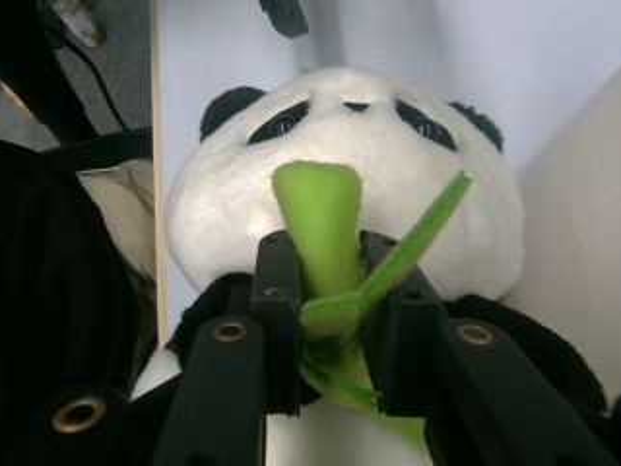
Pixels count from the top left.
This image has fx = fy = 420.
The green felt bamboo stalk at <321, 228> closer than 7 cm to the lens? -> no
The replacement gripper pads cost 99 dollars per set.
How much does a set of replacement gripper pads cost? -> A set of replacement gripper pads costs 99 dollars.
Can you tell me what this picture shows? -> A black robotic gripper is closed around a green felt bamboo stalk in front of a black and white plush panda lying on a pale surface.
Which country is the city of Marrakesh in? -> Marrakesh is in Morocco.
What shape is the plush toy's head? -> Wide, rounded oval
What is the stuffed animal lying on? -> The stuffed animal is lying on a pale, flat surface.
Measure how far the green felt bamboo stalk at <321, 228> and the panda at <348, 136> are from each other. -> roughly 6.0 cm
